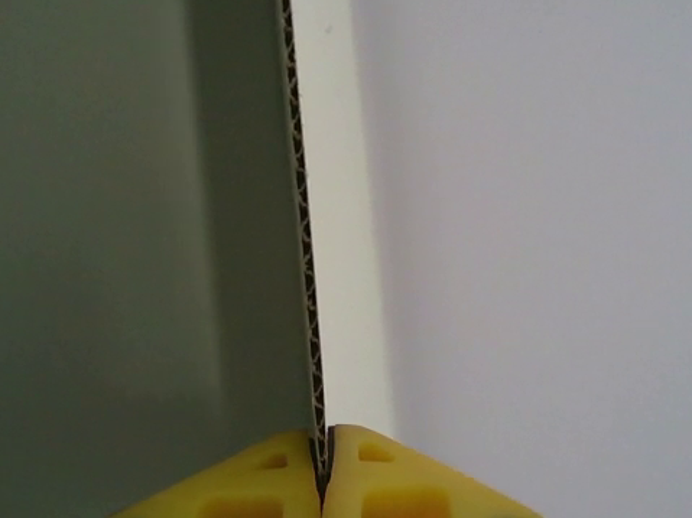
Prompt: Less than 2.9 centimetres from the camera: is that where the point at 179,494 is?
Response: no

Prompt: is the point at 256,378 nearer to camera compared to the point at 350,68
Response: yes

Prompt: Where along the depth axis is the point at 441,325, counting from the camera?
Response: 50.0 centimetres

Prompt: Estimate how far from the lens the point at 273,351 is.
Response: 10.2 centimetres

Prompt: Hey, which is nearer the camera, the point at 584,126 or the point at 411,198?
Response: the point at 584,126

